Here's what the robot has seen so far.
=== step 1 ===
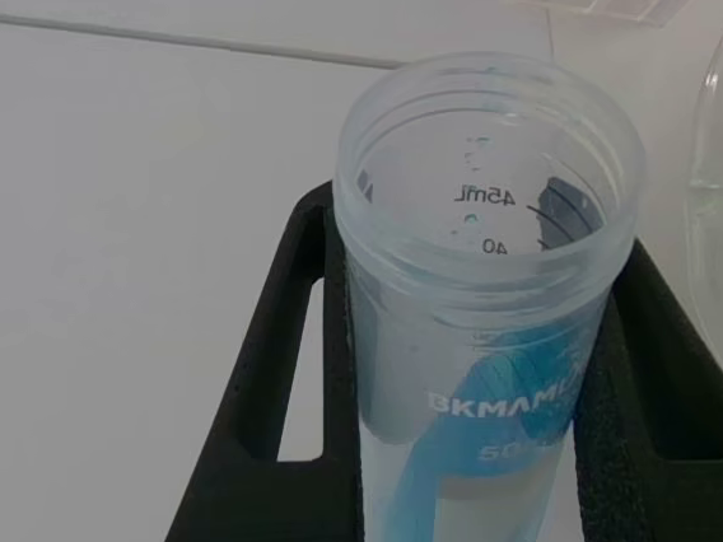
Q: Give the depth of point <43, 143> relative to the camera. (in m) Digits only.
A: 0.385
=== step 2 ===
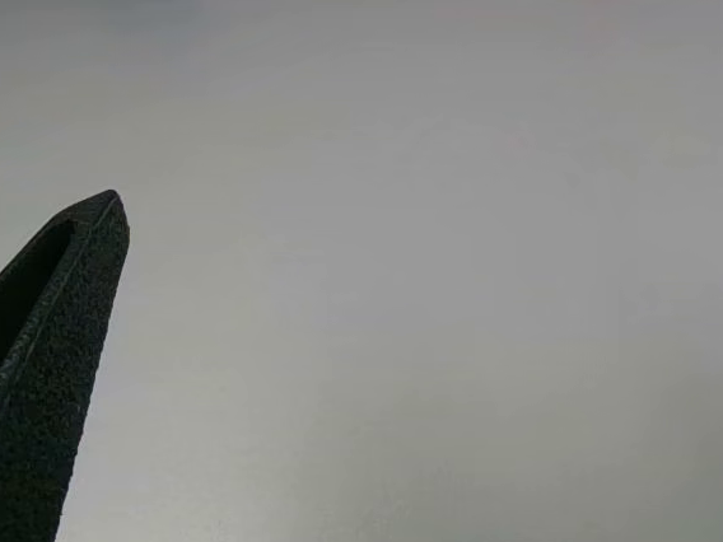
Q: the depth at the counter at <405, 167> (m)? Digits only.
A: 0.351
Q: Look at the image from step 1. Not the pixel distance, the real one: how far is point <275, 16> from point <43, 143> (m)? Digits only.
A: 0.136
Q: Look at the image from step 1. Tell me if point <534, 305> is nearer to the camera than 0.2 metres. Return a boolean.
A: True
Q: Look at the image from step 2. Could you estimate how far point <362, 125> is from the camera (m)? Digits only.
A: 0.379
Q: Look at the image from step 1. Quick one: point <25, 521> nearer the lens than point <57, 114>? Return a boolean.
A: True
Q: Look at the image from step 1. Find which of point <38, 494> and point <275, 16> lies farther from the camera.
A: point <275, 16>
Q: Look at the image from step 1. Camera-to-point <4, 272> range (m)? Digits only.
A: 0.360
